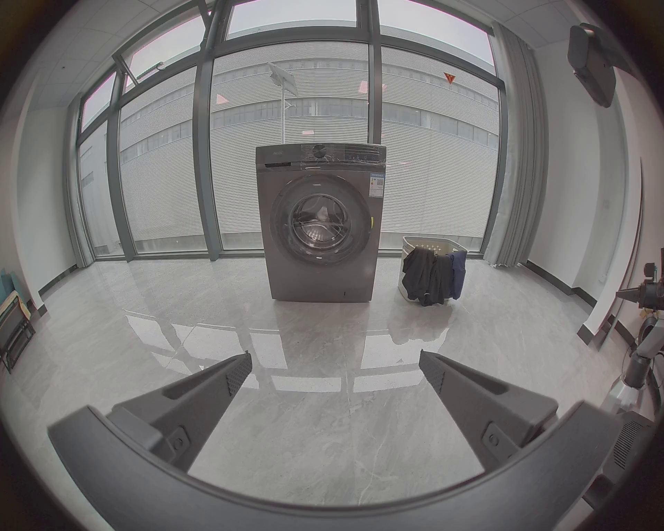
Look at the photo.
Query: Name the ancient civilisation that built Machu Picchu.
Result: The Inca
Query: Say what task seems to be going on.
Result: Doing laundry
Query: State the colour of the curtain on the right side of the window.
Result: The curtain is grey.
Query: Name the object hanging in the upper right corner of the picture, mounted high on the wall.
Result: A dark wall-mounted speaker-like box
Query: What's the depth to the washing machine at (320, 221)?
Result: Roughly 0.8 meters from the viewpoint.
